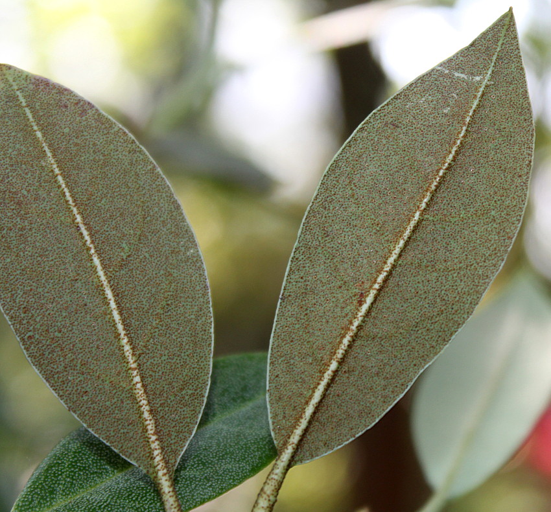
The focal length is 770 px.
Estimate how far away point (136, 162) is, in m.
0.099
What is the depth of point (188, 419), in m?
0.103
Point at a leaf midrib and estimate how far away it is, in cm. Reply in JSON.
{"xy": [379, 279], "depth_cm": 9.9}
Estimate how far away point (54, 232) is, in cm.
9.7
